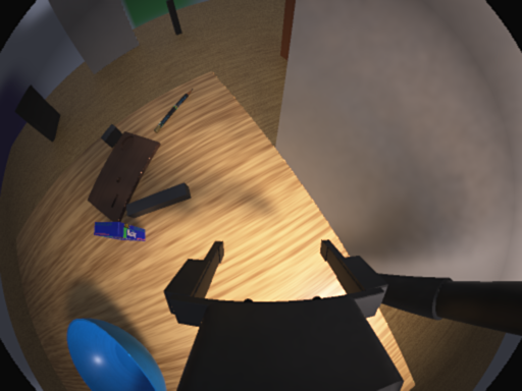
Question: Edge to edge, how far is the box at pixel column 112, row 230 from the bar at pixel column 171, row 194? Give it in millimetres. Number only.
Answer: 18

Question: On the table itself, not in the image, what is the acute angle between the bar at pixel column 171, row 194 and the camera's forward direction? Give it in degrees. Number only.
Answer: 69

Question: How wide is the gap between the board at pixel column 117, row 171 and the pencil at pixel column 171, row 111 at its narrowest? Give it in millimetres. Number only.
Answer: 18

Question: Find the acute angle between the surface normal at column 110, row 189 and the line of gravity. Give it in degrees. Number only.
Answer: 0

